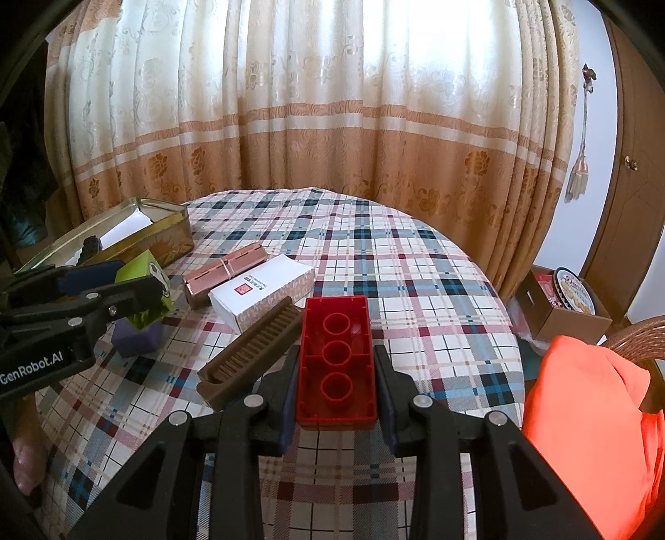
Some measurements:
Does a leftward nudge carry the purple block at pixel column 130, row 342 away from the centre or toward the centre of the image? away from the centre
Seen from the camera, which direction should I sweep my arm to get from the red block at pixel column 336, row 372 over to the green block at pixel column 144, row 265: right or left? left
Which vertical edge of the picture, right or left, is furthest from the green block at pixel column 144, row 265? right
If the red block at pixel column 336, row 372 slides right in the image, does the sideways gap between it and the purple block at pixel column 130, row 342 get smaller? no
